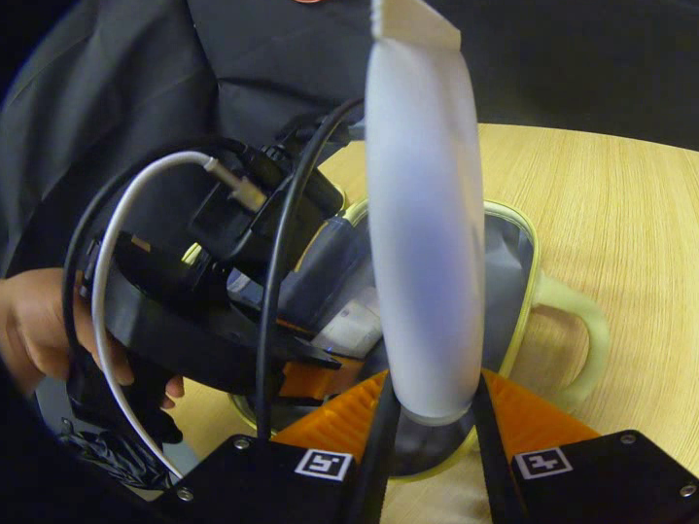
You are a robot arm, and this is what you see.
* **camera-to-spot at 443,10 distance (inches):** 12
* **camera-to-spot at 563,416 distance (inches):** 3
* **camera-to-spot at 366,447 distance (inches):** 3
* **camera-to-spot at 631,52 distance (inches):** 7
